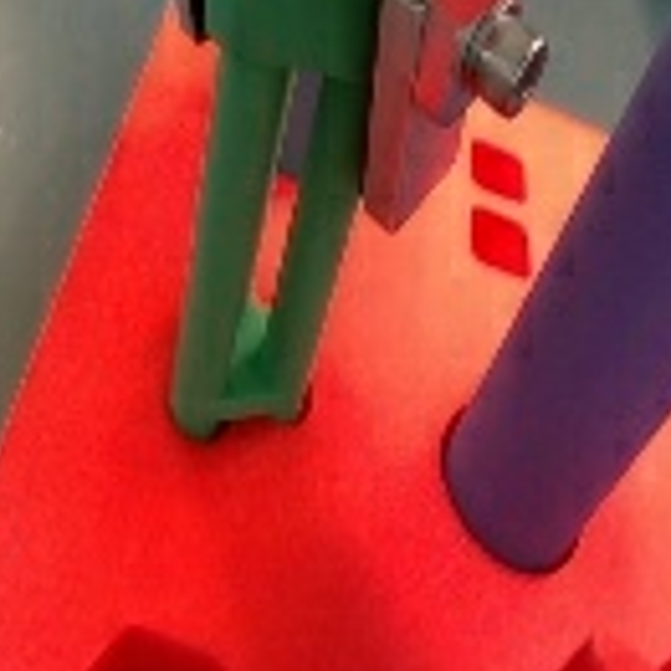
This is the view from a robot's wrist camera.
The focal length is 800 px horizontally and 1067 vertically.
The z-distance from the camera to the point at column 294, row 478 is 18.2 centimetres.
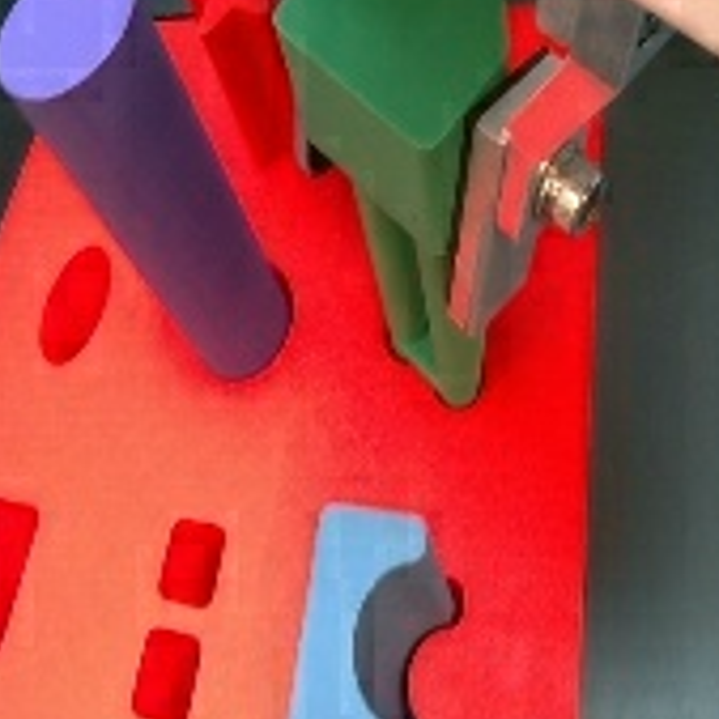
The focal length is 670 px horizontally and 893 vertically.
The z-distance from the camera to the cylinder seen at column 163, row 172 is 16.2 centimetres.
